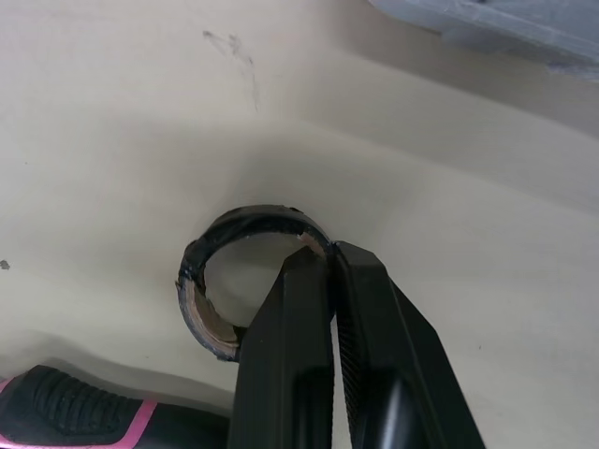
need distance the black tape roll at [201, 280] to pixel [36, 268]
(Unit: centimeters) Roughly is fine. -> The distance separating the black tape roll at [201, 280] and pixel [36, 268] is roughly 6 centimetres.
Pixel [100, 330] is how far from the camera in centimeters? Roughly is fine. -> Pixel [100, 330] has a depth from the camera of 12 centimetres.
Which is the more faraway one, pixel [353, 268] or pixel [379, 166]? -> Looking at pixel [353, 268] and pixel [379, 166], the one further back is pixel [379, 166].
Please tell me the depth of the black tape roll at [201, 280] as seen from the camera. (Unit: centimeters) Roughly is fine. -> The distance from the camera to the black tape roll at [201, 280] is 10 centimetres.
